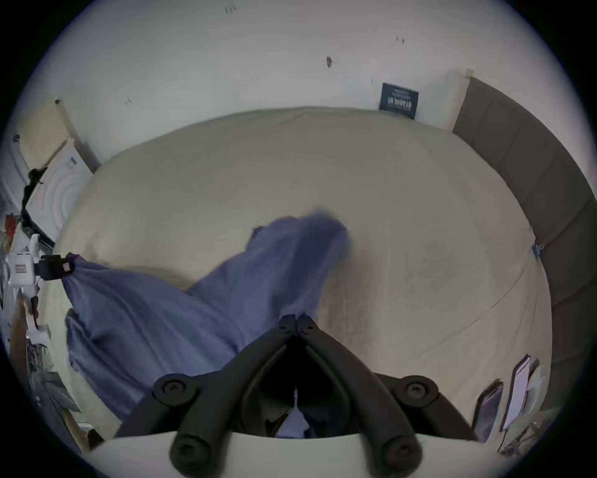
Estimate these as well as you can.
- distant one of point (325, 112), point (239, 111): point (239, 111)
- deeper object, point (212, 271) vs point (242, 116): point (242, 116)
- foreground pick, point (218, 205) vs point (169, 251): point (169, 251)
